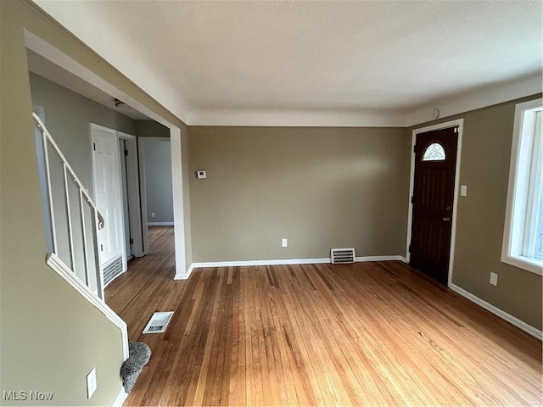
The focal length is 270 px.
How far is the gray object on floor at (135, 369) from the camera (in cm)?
186.1
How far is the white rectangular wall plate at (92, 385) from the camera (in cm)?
141.7
